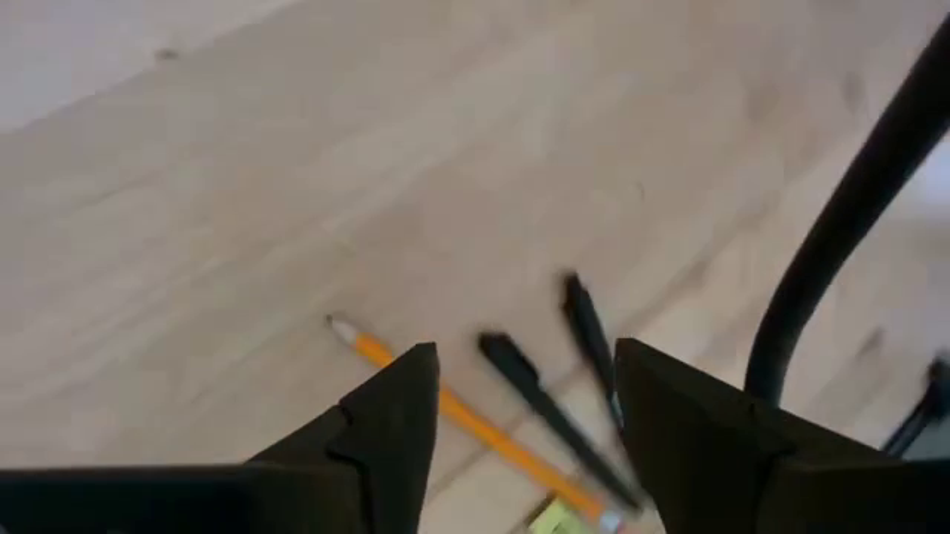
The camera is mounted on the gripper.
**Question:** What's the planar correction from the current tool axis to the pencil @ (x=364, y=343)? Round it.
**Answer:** You'd move 5 cm left and 3 cm down.

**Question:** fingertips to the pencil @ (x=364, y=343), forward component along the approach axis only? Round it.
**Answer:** Around 7 cm forward.

